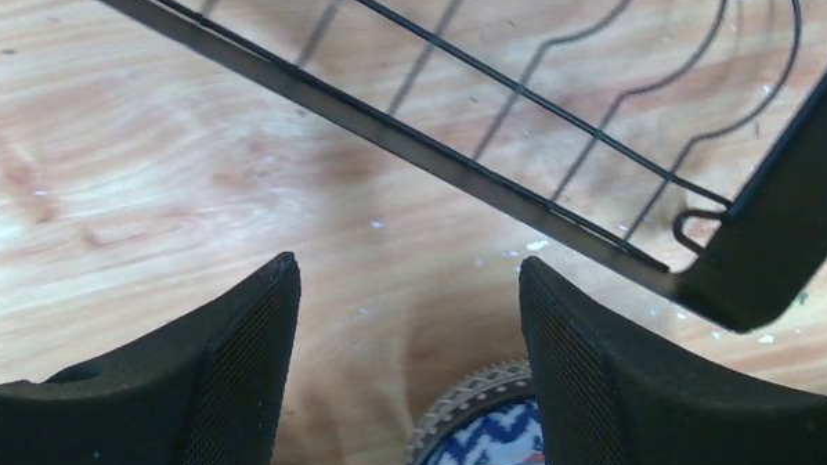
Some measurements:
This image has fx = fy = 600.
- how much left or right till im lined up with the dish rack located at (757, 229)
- Roughly 12.3 cm right.
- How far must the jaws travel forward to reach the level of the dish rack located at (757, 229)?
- 4.6 cm along the approach axis.
